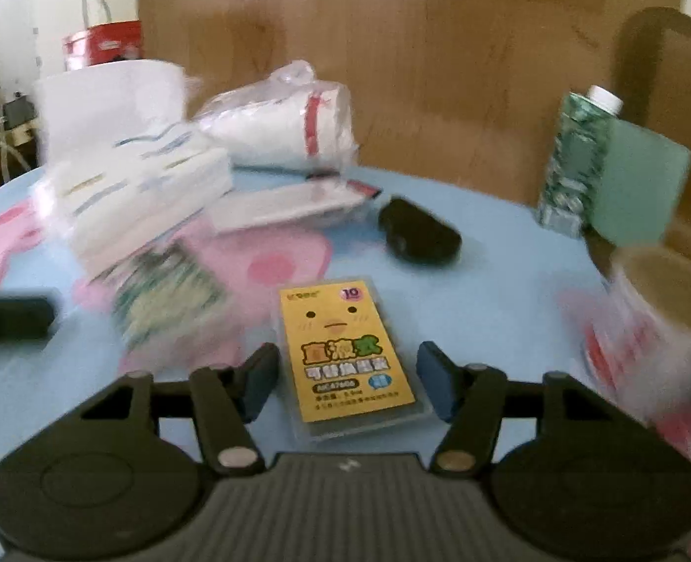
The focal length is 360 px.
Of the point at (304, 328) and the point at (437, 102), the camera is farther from the point at (437, 102).
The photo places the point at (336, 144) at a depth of 312 mm.
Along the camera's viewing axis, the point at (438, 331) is 196 mm out.
